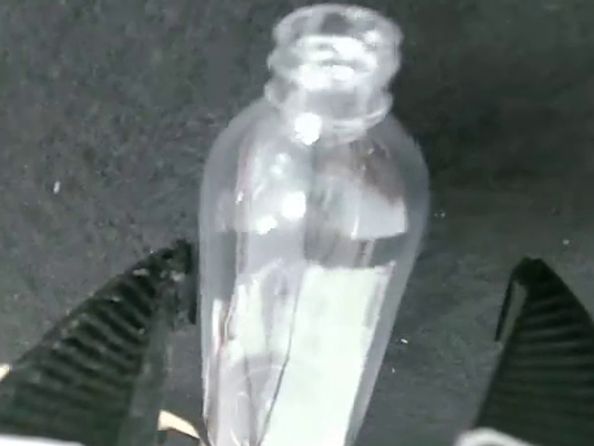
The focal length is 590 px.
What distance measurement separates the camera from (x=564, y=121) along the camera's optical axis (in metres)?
0.126

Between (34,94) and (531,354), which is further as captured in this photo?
(34,94)

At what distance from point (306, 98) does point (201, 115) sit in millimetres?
29

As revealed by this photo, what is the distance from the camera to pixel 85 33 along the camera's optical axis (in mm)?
117

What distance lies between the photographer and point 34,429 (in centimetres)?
8.1

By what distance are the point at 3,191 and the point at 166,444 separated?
12.1 centimetres

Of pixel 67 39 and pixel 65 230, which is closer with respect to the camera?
pixel 67 39

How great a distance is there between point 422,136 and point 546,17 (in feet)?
0.105

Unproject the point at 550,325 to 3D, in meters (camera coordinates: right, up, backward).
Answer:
(0.042, -0.017, -0.105)

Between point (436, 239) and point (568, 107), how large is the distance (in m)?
0.042

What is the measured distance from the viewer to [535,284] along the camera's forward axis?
11.6 cm

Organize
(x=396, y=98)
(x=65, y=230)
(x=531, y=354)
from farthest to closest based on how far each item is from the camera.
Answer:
1. (x=65, y=230)
2. (x=396, y=98)
3. (x=531, y=354)

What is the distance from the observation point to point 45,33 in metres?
0.117

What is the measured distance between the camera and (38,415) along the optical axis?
8.3 centimetres

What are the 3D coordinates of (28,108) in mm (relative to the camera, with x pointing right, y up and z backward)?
(-61, 26, -129)

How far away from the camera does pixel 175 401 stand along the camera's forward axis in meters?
0.211

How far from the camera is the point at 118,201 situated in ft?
0.476

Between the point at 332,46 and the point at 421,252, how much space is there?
6.3 cm

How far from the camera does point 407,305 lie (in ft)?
0.535

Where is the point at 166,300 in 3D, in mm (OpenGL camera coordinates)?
(-25, -15, -112)

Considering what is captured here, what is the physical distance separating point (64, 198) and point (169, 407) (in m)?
0.100

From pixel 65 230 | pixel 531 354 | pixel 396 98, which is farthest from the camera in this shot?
pixel 65 230

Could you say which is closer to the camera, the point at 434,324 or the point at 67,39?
the point at 67,39
